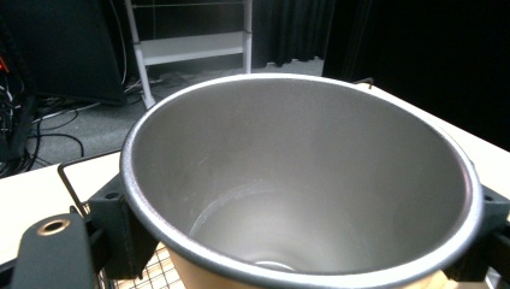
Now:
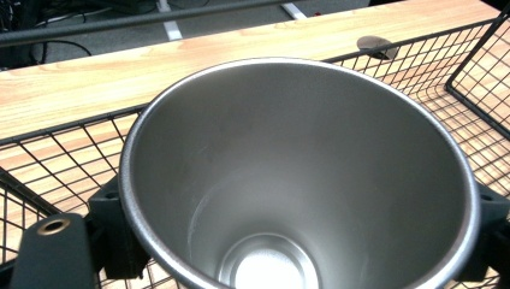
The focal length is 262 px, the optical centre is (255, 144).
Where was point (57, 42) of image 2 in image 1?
[50, 136]
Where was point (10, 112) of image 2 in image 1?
[62, 192]
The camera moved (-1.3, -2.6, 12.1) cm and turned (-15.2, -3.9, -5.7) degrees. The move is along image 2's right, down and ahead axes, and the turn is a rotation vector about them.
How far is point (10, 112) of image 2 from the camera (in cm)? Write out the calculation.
Same point in image 1: (62, 192)
Lens distortion: small
Corrected for the turn = (62, 192) rotated by (15.2, 3.9, 5.7) degrees = (89, 104)
Parallax in x = 89 - 10 = 79 px
Pixels from centre = 89 - 255 = -166 px
Depth = (focal length * move right - pixels from centre * move ahead) / parallax = (262 * (-1.3) - (-166) * 12.1) / 79 = (-340.6 - (-2008.6)) / 79 = 1668 / 79 = 21.1 cm
